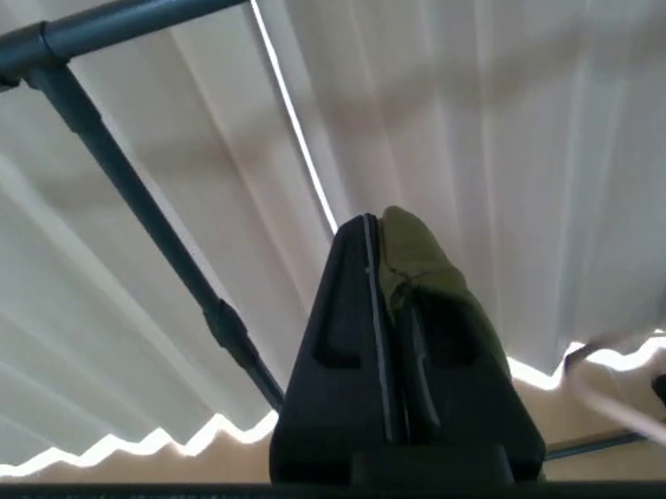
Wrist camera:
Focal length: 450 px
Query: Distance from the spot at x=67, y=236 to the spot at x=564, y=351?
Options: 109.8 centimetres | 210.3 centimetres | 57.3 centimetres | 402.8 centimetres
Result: 109.8 centimetres
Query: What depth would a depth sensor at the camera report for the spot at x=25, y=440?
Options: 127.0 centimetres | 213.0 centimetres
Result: 127.0 centimetres
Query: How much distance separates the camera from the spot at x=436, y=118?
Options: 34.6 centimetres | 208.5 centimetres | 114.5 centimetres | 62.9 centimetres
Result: 62.9 centimetres
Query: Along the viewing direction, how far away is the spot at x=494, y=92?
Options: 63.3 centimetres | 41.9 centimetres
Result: 63.3 centimetres
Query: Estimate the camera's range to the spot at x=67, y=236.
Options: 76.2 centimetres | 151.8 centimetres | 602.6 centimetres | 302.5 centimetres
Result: 76.2 centimetres
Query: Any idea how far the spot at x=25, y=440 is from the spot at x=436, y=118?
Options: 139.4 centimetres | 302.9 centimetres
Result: 139.4 centimetres
